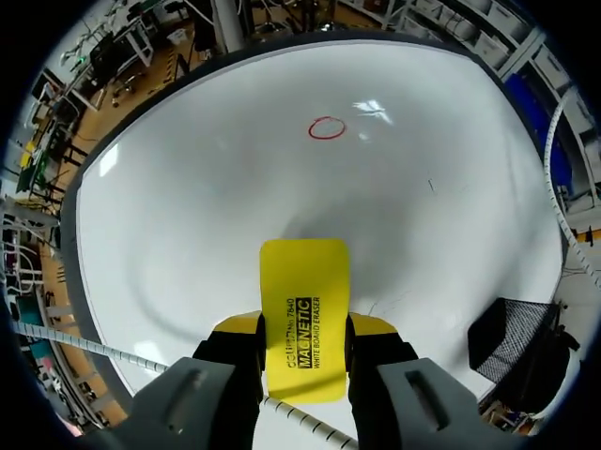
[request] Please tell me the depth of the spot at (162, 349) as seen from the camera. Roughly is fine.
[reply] 132 millimetres from the camera.
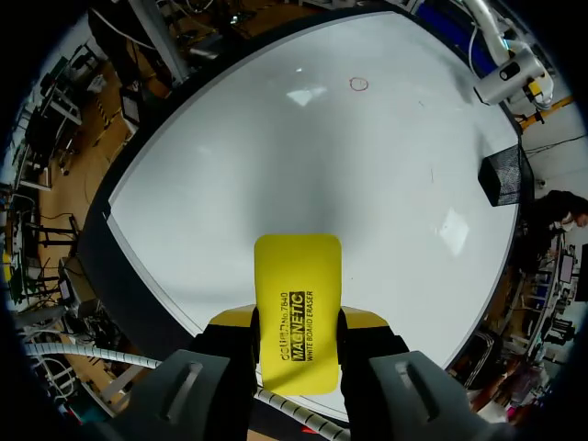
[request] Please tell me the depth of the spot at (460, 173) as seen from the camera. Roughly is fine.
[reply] 213 millimetres from the camera.
